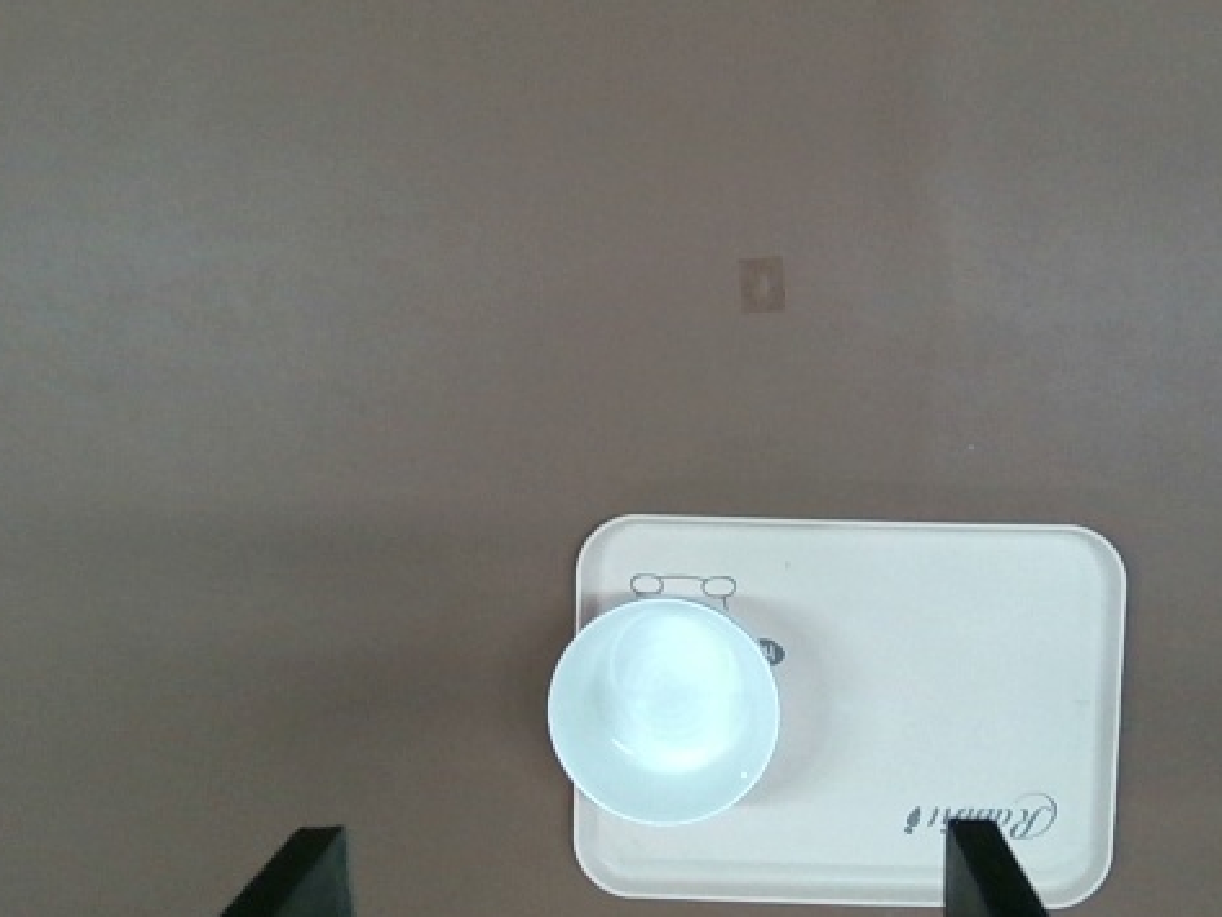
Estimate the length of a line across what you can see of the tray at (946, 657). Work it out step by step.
Physical size ≈ 21.9 cm
Edges: (843, 901), (852, 522)
Size in the image = √((852 − 843)² + (901 − 522)²) = 379 px
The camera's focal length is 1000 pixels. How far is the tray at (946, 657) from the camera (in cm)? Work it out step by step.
Distance from the camera = focal length × physical size ÷ size in the image = 1000 × 21.9 ÷ 379 = 57.8 cm
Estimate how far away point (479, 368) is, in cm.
56.2
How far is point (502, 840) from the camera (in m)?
0.577
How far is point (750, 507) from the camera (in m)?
0.563
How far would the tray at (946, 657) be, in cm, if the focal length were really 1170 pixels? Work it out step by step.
Distance from the camera = focal length × physical size ÷ size in the image = 1170 × 21.9 ÷ 379 = 67.6 cm
